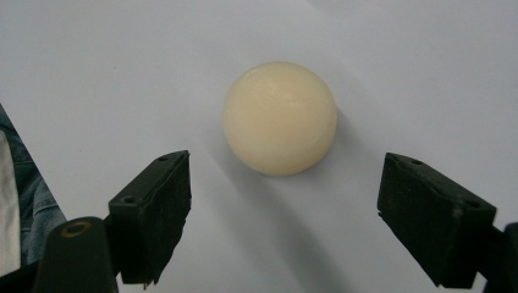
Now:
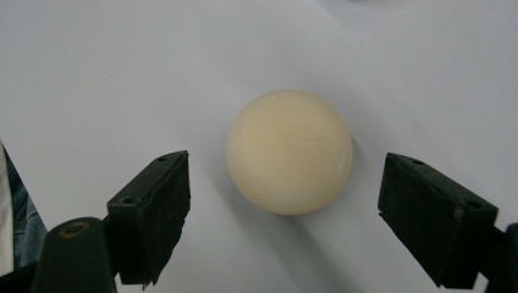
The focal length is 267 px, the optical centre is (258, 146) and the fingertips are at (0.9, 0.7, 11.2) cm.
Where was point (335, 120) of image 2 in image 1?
[319, 84]
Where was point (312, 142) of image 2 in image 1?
[299, 103]
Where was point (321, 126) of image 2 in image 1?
[307, 89]
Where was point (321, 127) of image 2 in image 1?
[307, 90]
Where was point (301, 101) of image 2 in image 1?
[287, 70]
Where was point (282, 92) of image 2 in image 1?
[271, 64]
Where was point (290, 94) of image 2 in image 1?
[277, 65]
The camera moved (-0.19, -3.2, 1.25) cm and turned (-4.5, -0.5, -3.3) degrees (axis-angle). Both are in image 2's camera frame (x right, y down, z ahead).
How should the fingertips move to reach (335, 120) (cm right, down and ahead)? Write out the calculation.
In image 1: (319, 84)
Lens distortion: small
With the camera's turn undone = (319, 84) rotated by (4.5, 0.5, 3.3) degrees = (327, 65)
Disparity in y = 65 - 120 = -55 px
Pixels from centre = 65 - 146 = -81 px
Depth = (focal length * move down - pixels from centre * move ahead) / disparity = (267 * (-3.2) - (-81) * 1.25) / (-55) = (-854.4 - (-101.25)) / (-55) = -753.15 / (-55) = 13.7 cm
Right of the camera = (x - centre x) * depth / focal length = (335 - 258) * 13.7 / 267 = 4.0 cm
Down from the camera = (y - centre y) * depth / focal length = (120 - 146) * 13.7 / 267 = -1.3 cm
Offset = (right, down, depth) - fingertips = (4.0, -1.3, 13.7) - (0.9, 0.7, 11.2) = (3.1, -2.0, 2.5) cm
Between the fingers? no
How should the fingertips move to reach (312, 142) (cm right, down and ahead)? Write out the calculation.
In image 1: (299, 103)
Lens distortion: small
With the camera's turn undone = (299, 103) rotated by (4.5, 0.5, 3.3) degrees = (305, 84)
Disparity in y = 84 - 142 = -58 px
Pixels from centre = 84 - 146 = -62 px
Depth = (focal length * move down - pixels from centre * move ahead) / disparity = (267 * (-3.2) - (-62) * 1.25) / (-58) = (-854.4 - (-77.5)) / (-58) = -776.9 / (-58) = 13.4 cm
Right of the camera = (x - centre x) * depth / focal length = (312 - 258) * 13.4 / 267 = 2.7 cm
Down from the camera = (y - centre y) * depth / focal length = (142 - 146) * 13.4 / 267 = -0.2 cm
Offset = (right, down, depth) - fingertips = (2.7, -0.2, 13.4) - (0.9, 0.7, 11.2) = (1.8, -0.9, 2.2) cm
Between the fingers? no
